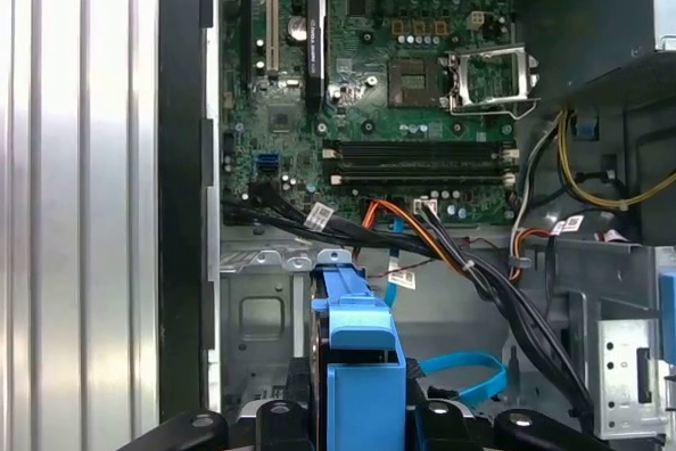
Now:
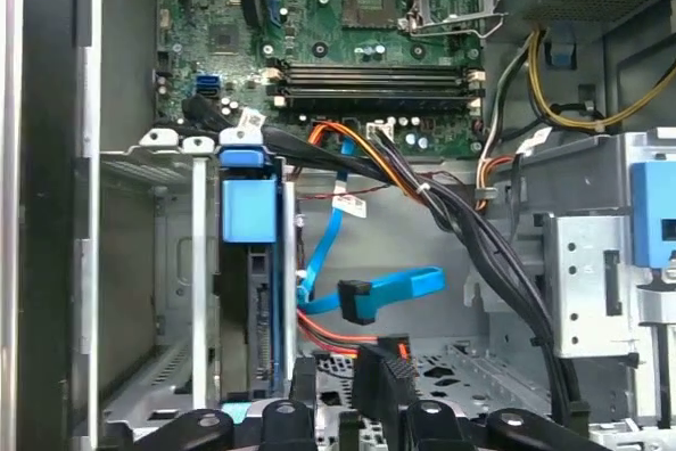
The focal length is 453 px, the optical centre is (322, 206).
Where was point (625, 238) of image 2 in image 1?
[655, 338]
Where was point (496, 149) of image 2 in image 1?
[527, 217]
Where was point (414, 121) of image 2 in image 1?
[455, 194]
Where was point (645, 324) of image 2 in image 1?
[671, 409]
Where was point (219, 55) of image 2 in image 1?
[277, 133]
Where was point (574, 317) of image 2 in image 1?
[611, 404]
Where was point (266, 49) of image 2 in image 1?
[321, 127]
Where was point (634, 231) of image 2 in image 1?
[662, 333]
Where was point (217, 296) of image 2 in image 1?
hidden
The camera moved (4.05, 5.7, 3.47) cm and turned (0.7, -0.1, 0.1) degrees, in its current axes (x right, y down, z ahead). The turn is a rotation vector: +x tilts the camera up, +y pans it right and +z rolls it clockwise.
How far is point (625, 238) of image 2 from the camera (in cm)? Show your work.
Match in image 1: (655, 338)
Lens distortion: small
With the camera's turn undone = (655, 338) rotated by (-0.7, 0.1, -0.1) degrees = (658, 344)
Shift in y = 344 − 238 = 106 px
Pixels from centre = 344 − 206 = 138 px
Depth = (focal length × move down − pixels from centre × move ahead) / shift = (453 × 5.7 − 138 × 3.47) / 106 = (2582.1 − 478.86) / 106 = 2103.24 / 106 = 19.8 cm
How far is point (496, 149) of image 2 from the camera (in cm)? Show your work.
Match in image 1: (527, 217)
Lens distortion: small
With the camera's turn undone = (527, 217) rotated by (-0.7, 0.1, -0.1) degrees = (528, 222)
Shift in y = 222 − 149 = 73 px
Pixels from centre = 222 − 206 = 16 px
Depth = (focal length × move down − pixels from centre × move ahead) / shift = (453 × 5.7 − 16 × 3.47) / 73 = (2582.1 − 55.52) / 73 = 2526.58 / 73 = 34.6 cm
